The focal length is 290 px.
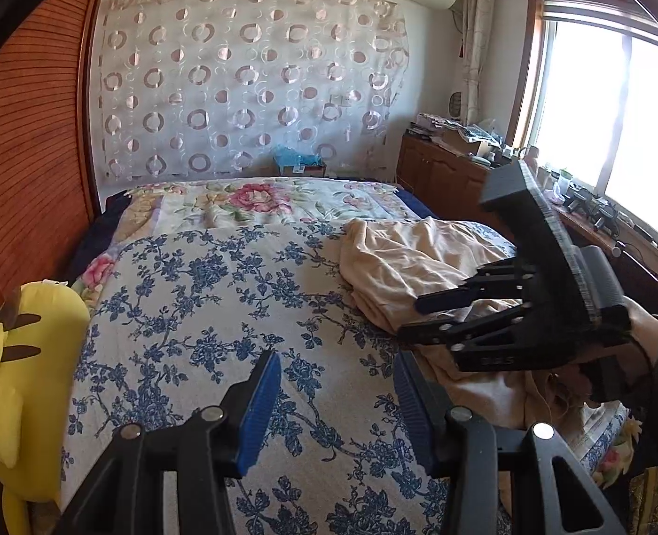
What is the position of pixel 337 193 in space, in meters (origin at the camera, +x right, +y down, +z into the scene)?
(0.037, -0.346, 1.329)

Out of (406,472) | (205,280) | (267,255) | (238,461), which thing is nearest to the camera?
(238,461)

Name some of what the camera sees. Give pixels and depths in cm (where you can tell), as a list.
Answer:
- yellow plush toy (21, 386)
- cream garment (412, 259): 34.1 cm
- pink-rose quilt (256, 198): 115.6 cm
- wooden cabinet (435, 170): 185.7 cm
- white bedspread (209, 310): 26.6 cm
- wooden wardrobe (27, 170)

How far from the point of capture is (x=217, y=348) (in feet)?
0.76

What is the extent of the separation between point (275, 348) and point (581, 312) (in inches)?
9.12

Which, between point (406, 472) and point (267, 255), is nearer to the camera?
point (406, 472)

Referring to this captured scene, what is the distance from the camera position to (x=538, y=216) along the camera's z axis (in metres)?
0.12

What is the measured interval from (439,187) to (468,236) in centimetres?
158.5

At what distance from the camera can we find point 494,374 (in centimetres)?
21.7

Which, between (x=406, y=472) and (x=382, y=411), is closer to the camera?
(x=406, y=472)

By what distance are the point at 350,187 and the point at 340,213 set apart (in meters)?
0.35

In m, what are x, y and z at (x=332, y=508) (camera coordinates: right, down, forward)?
(0.001, 0.148, 0.133)

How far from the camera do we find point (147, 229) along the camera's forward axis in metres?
0.80

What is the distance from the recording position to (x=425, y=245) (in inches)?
15.59

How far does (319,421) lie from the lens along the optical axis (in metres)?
0.19

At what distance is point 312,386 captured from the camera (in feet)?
0.70

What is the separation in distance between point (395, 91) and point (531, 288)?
7.210ft

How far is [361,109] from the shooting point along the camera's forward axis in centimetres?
189.8
